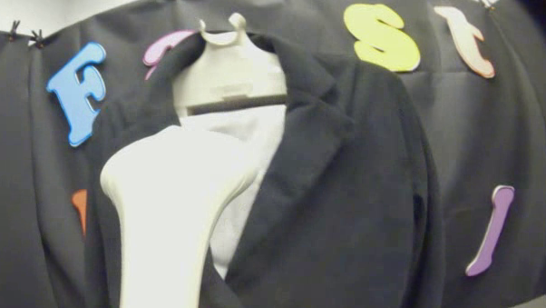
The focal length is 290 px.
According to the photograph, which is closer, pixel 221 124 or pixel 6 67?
pixel 221 124

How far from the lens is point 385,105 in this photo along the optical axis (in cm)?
31.5

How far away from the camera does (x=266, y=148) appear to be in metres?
0.301

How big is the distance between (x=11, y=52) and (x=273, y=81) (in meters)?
1.017

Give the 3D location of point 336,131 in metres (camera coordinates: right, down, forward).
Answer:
(0.067, -0.028, 0.296)

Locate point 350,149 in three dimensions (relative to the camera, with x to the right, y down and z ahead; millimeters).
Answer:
(82, -8, 297)

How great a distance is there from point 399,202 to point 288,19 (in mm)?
669

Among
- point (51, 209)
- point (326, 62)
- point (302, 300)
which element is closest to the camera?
point (302, 300)

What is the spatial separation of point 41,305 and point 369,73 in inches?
44.13

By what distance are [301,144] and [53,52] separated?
1.050 metres

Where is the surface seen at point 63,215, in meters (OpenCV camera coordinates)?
(-0.652, 0.213, 0.726)

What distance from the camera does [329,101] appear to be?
315 mm

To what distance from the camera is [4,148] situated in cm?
62.5

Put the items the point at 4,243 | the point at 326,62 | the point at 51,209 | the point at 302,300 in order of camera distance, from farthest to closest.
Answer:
the point at 51,209, the point at 4,243, the point at 326,62, the point at 302,300

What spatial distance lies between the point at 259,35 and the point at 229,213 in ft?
0.854

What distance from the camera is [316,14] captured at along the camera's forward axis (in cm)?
73.7

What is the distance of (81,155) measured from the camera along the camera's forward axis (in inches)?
30.72

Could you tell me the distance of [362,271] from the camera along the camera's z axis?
267 millimetres

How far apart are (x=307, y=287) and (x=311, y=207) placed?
0.297ft

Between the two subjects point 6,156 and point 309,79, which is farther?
point 6,156

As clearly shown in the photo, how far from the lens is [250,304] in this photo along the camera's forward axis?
0.853ft

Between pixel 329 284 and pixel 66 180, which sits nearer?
pixel 329 284

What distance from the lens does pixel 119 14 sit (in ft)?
2.663
